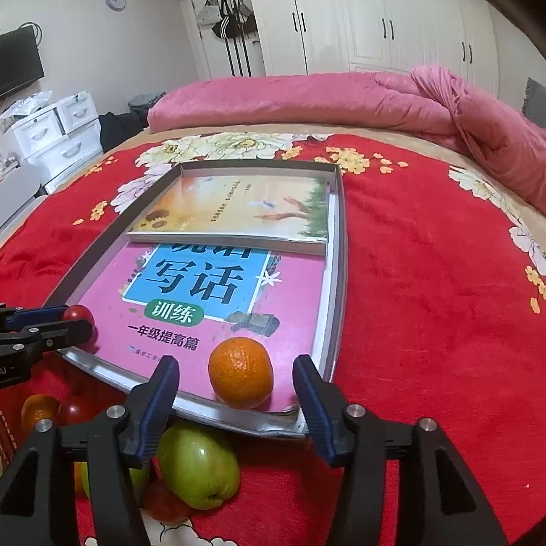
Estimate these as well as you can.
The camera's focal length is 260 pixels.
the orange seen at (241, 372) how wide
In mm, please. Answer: About 32 millimeters.
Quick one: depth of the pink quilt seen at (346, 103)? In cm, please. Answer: About 46.4 centimeters.
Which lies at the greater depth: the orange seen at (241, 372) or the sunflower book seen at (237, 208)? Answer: The sunflower book.
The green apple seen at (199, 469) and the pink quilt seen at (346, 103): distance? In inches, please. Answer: About 28.3 inches.
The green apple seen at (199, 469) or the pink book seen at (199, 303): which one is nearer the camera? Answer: The green apple.
